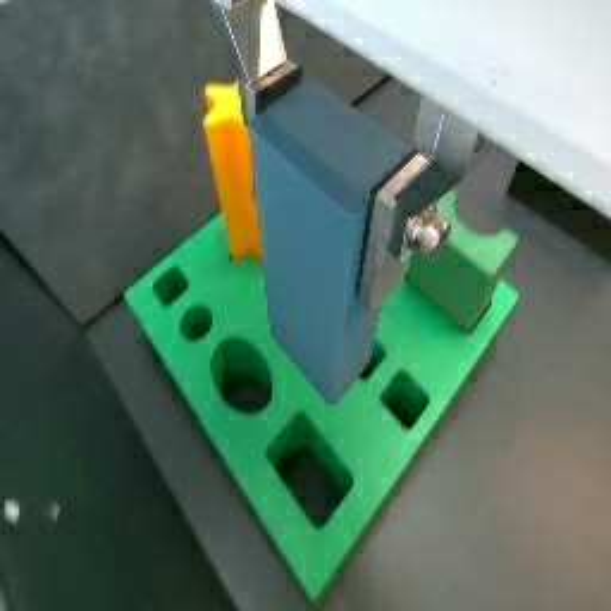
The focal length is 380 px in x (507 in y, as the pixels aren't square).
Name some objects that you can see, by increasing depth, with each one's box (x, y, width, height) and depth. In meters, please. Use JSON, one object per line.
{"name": "green block", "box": [406, 193, 112, 139], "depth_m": 0.258}
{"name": "green board with holes", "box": [126, 217, 392, 384], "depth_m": 0.287}

